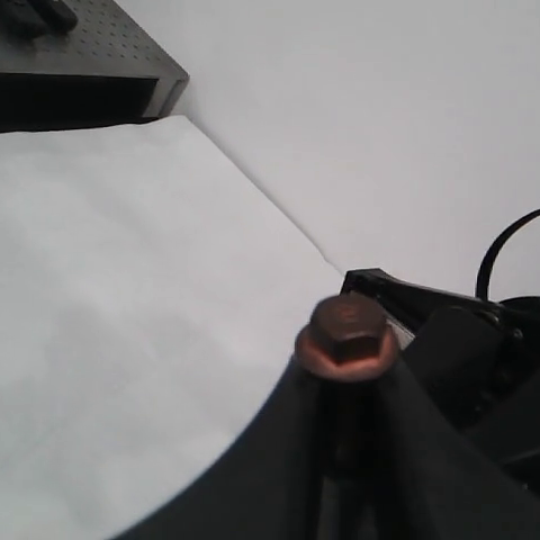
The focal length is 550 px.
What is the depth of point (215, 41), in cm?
74.7
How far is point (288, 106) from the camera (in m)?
0.73
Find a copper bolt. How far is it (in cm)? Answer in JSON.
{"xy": [349, 343], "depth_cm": 9.7}
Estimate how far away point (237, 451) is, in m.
0.08
